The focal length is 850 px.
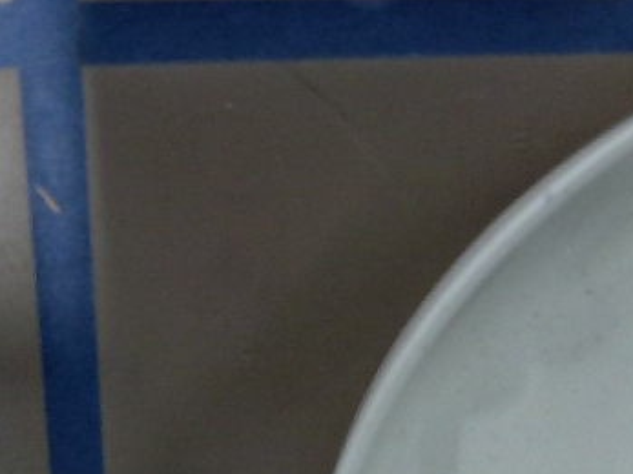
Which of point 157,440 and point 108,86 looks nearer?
point 108,86

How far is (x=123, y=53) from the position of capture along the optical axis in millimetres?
147

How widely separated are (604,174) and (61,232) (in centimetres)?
10.1

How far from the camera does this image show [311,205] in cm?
16.4

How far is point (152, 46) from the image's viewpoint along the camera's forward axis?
5.81 inches

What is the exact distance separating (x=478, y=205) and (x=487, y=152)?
0.01 m

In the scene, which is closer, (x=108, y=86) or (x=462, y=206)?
(x=108, y=86)

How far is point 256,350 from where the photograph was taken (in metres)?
0.17

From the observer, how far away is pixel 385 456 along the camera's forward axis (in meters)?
0.17

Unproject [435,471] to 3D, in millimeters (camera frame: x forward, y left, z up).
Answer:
(179, -24, -49)

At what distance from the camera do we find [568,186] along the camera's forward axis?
6.41 inches

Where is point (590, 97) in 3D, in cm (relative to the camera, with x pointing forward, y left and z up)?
(17.1, -5.3, 2.7)

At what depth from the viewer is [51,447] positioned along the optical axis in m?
0.17

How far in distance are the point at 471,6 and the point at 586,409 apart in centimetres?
8.7

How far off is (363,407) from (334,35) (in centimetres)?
7.4

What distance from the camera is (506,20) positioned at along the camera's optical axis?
0.532ft

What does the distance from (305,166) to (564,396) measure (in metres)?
0.07

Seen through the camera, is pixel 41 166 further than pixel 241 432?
No

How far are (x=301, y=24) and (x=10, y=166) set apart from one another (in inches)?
2.27

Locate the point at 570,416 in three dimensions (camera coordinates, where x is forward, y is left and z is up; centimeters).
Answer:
(18.5, -5.3, -3.8)

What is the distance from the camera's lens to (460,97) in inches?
6.48
